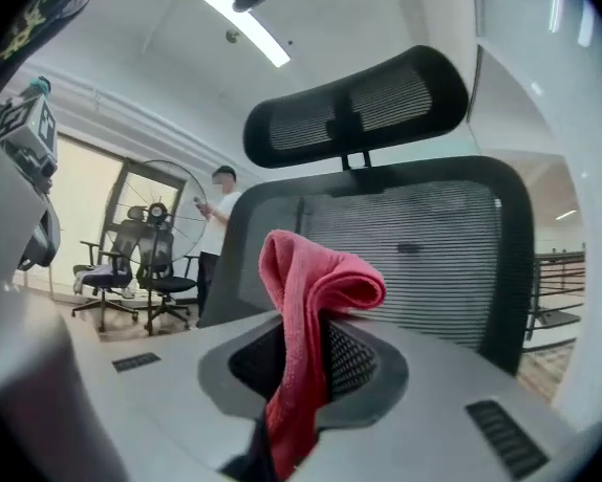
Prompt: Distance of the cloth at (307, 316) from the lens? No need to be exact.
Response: 0.09 m.

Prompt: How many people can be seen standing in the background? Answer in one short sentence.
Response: There is one person standing in the background.

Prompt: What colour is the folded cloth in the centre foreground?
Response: Pinkish red

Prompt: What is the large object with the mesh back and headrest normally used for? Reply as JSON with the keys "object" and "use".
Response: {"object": "office chair", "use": "sitting on"}

